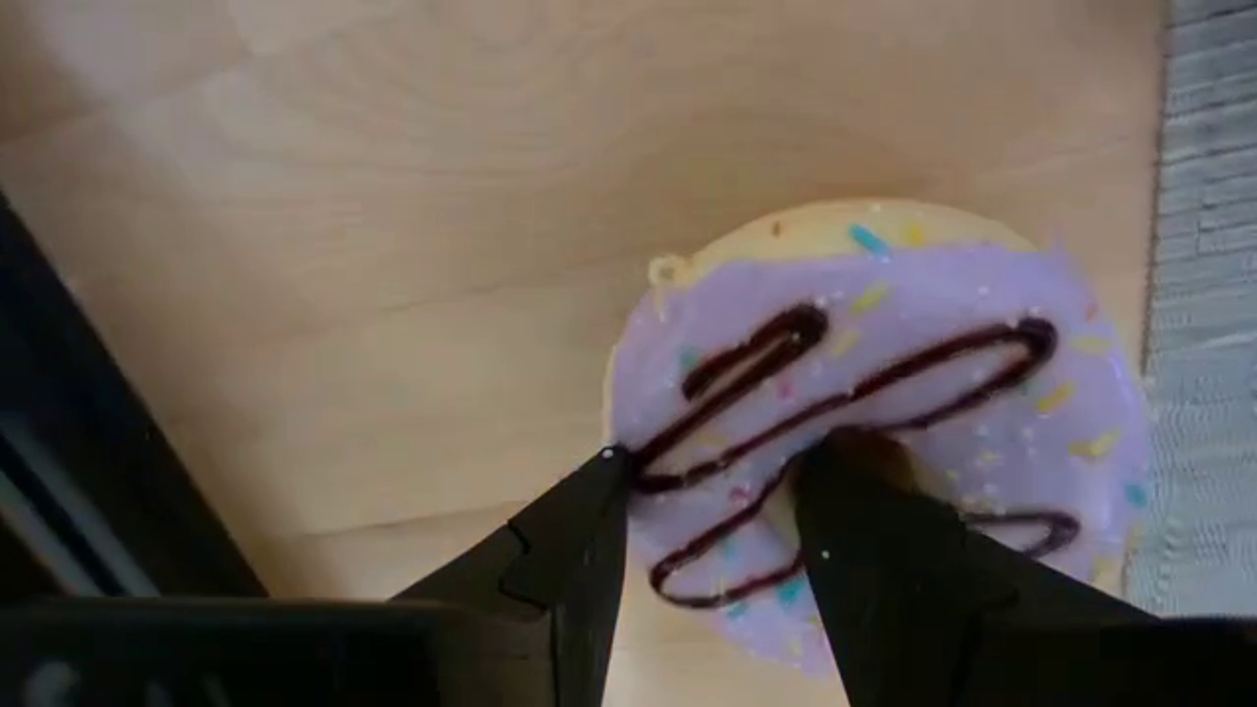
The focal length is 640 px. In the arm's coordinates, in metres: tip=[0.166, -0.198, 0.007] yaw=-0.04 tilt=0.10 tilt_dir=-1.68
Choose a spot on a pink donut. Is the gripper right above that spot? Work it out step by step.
Pink donut: at (865, 442)
Where the gripper would land: (693, 470)
Offset right in the picture: about 0.023 m
Offset up in the picture: about 0.014 m
Picture right, in the arm's axes = (cos(yaw), sin(yaw)) = (cos(-0.04), sin(-0.04)) = (0.999, -0.040)
Picture up, in the arm's axes = (-sin(yaw), cos(yaw)) = (0.040, 0.999)
Move = offset right * picture right + offset up * picture up = 0.023 * (0.999, -0.040) + 0.014 * (0.040, 0.999) = (0.024, 0.013) m
New position = tip + move = (0.166, -0.198) + (0.024, 0.013) = (0.190, -0.185) m
Length of the move = sqrt(0.024^2 + 0.013^2) = 0.027 m
Lined up (within 0.02 m)? 0.027 >= 0.02, so no
